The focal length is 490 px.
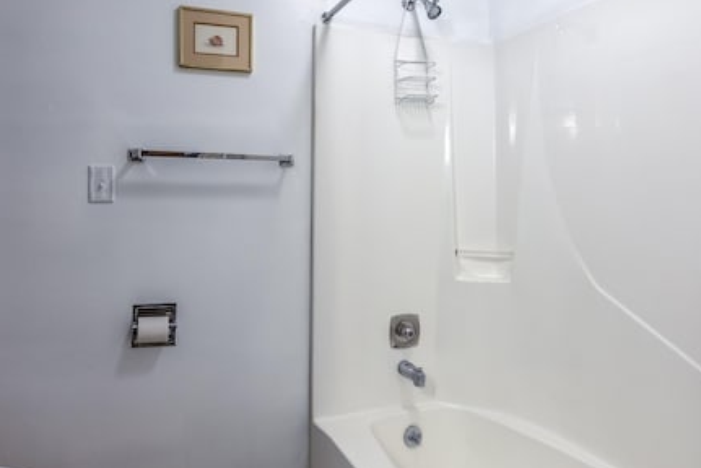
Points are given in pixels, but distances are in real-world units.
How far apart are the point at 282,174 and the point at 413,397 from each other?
1086mm

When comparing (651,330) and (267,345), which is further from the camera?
(267,345)

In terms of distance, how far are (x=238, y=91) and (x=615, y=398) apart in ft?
5.42

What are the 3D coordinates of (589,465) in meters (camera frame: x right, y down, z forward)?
(0.76, 0.74, 1.75)

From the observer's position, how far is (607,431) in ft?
5.69

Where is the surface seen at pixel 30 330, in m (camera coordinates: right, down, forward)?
(-1.09, 0.33, 1.58)

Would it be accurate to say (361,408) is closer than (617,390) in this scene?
No

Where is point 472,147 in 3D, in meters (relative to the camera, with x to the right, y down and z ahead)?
(0.52, -0.38, 2.17)

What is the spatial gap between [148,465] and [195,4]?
1.71 m

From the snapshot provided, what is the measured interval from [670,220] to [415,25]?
1194 mm

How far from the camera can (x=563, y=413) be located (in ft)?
6.20

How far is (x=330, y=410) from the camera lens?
79.4 inches

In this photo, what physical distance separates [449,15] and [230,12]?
976 millimetres

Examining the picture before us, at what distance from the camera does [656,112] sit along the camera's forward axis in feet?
5.12

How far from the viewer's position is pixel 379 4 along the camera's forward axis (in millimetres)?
2017

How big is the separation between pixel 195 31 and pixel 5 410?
1.47 m

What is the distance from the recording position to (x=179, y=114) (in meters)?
1.72

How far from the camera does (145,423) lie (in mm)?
1757

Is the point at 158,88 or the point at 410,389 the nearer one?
the point at 158,88

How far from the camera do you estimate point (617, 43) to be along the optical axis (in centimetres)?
165
